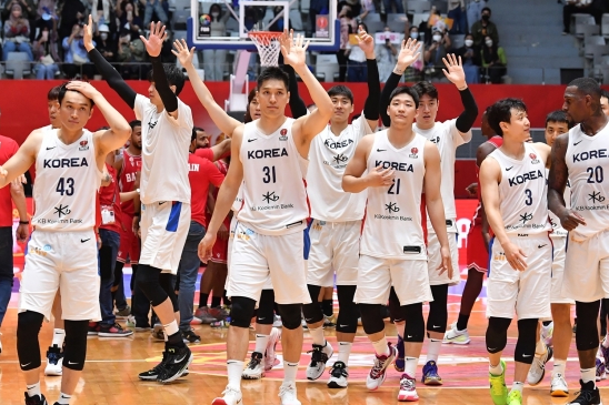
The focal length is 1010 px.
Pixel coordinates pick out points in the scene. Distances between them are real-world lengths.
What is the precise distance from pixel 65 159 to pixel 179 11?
16.5 m

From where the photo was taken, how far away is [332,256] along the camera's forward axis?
345 inches

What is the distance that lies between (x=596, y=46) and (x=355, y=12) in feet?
20.2

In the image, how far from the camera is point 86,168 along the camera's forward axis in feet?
22.4

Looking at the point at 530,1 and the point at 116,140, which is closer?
the point at 116,140

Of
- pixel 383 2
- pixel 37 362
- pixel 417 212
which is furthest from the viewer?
pixel 383 2

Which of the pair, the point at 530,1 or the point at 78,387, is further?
the point at 530,1

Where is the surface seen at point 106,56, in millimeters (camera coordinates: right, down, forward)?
(-4076, -3014, 20798)

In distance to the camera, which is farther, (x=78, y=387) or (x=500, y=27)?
(x=500, y=27)

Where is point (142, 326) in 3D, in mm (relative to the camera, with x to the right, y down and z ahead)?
(-1812, 1395, 11335)

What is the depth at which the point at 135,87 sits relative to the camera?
20.2 m

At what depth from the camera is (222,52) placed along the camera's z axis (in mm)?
21038

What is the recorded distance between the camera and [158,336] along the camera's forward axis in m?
10.7

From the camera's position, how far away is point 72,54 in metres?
21.2

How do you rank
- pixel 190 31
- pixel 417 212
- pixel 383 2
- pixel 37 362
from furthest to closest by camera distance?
1. pixel 383 2
2. pixel 190 31
3. pixel 417 212
4. pixel 37 362

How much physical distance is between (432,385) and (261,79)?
2.97 metres

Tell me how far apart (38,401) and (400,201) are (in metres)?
3.04

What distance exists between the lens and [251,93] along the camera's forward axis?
9432 mm

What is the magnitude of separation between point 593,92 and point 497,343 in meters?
1.96

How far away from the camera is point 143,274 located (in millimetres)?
8519

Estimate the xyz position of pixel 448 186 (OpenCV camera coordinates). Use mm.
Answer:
(1314, -142, 9246)

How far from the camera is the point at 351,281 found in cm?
860

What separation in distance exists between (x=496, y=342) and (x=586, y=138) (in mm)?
1627
